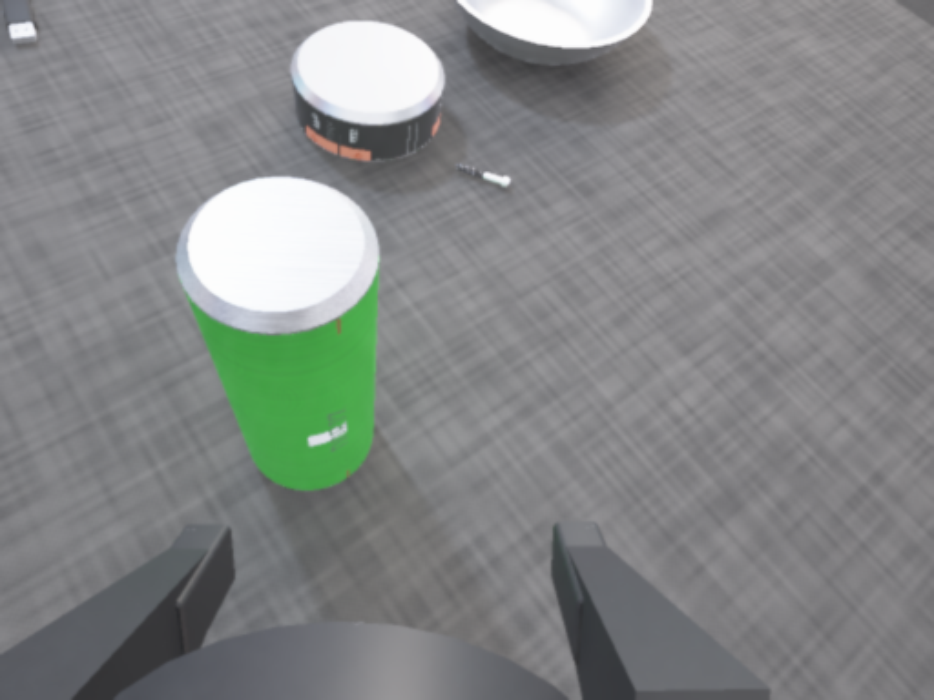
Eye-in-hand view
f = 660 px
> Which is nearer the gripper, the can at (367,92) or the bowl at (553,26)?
the can
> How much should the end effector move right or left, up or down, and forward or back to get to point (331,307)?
left by 1.9 cm / up by 3.9 cm / forward by 5.1 cm
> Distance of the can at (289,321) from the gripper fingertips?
6.6 cm
